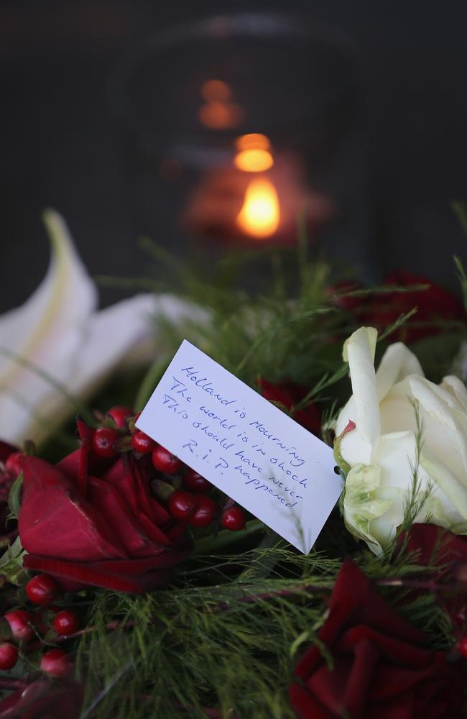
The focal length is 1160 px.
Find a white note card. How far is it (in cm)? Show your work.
Pixel: (243, 446)
Edges: (162, 377), (326, 517)
Size in the image = sqrt((326 - 162)^2 + (517 - 377)^2) = 216 px
Actual size ≈ 8.7 cm
Distance = focal length * actual size / size in the image = 1160 * 8.7 / 216 = 46.7 cm
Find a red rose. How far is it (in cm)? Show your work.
Pixel: (97, 523)
Edges: (24, 487), (176, 562)
Size in the image = sqrt((176 - 24)^2 + (562 - 487)^2) = 169 px
Actual size ≈ 6.5 cm
Distance = focal length * actual size / size in the image = 1160 * 6.5 / 169 = 44.6 cm
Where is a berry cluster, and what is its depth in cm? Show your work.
Pixel: (166, 466)
Edges: (101, 419), (238, 530)
Size in the image = sqrt((238 - 101)^2 + (530 - 419)^2) = 176 px
Actual size ≈ 7.1 cm
Distance = focal length * actual size / size in the image = 1160 * 7.1 / 176 = 46.8 cm
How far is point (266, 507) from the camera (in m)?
0.465
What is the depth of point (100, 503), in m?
0.454
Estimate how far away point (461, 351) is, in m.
0.601
